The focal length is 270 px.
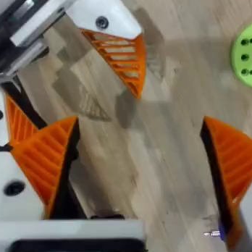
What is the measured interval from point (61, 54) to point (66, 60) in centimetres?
1.3

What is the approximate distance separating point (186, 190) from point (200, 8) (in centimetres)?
27.6

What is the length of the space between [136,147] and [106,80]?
117 mm

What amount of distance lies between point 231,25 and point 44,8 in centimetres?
25.5

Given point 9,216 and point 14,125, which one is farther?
point 14,125

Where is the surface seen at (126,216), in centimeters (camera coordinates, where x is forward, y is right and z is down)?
(46.5, 0.1, 15.8)

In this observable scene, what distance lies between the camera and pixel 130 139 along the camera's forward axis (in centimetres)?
42.5

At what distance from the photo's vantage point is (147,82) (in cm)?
39.5

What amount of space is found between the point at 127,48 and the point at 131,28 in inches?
0.82

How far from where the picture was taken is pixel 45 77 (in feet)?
1.403

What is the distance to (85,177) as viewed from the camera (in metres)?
0.461

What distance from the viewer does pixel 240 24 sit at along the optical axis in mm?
347

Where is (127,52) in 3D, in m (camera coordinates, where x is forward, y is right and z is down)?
(0.233, 0.001, -0.065)

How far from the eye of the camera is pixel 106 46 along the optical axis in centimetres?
23.3

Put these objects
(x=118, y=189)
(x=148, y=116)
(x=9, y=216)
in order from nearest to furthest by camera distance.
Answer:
(x=9, y=216) < (x=148, y=116) < (x=118, y=189)

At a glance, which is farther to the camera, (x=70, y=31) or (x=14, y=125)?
(x=70, y=31)

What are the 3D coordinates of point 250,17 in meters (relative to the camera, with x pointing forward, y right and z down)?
(0.342, 0.166, -0.145)

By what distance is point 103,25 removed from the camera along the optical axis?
22.0 centimetres

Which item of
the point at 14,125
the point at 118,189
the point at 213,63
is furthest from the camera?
the point at 118,189

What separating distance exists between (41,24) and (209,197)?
353mm

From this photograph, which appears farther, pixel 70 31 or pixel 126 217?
pixel 126 217

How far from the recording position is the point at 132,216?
46.2cm

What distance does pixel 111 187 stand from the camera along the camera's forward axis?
456mm
